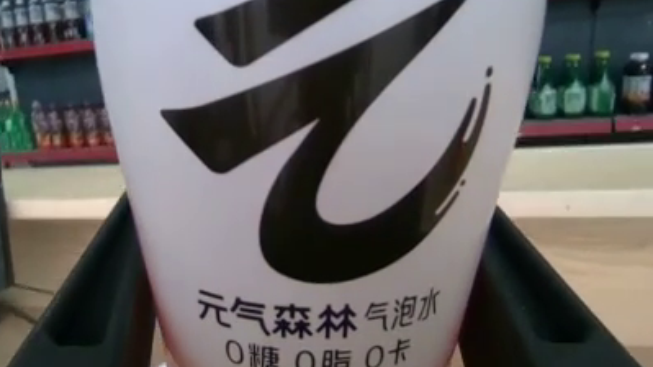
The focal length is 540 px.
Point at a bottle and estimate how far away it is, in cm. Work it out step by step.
Position in the image: (635, 95)
Opposite edges: (635, 114), (639, 53)
Size in pixels = √((639 - 635)² + (114 - 53)²) = 61 px
Real size ≈ 18.3 cm
Depth = focal length × real size / size in pixels = 540 × 18.3 / 61 = 162.0 cm
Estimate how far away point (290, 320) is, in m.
0.076
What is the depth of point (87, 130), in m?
1.881
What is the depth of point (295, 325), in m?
0.077
